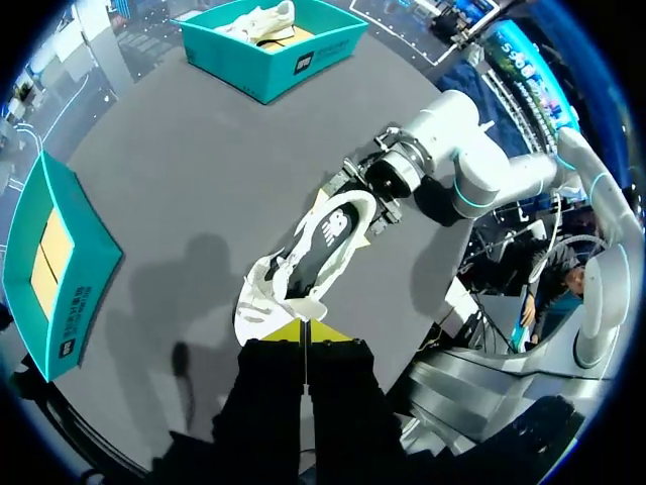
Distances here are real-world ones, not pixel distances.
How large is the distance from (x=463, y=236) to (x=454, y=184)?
220 mm

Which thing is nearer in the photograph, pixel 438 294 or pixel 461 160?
pixel 461 160

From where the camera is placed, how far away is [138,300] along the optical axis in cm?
27.4

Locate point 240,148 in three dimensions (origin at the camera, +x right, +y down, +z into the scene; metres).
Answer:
(-0.139, -0.174, 0.354)

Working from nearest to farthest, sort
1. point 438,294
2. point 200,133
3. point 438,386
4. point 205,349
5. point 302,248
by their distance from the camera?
1. point 302,248
2. point 205,349
3. point 200,133
4. point 438,294
5. point 438,386

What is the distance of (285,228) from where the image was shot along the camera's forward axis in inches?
14.31

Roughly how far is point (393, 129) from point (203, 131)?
0.357m

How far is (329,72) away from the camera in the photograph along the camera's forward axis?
0.432 metres

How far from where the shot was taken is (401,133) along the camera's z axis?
300 millimetres

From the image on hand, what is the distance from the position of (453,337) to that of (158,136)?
1.204m

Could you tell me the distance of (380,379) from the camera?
0.383 m

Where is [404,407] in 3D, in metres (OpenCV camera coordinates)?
(0.375, 0.703, 0.644)

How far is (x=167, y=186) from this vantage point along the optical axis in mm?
310

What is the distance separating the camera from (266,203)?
14.15 inches

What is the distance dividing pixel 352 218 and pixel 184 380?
0.431 m

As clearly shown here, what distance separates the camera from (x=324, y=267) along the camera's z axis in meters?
0.332

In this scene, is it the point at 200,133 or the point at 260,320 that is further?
the point at 200,133
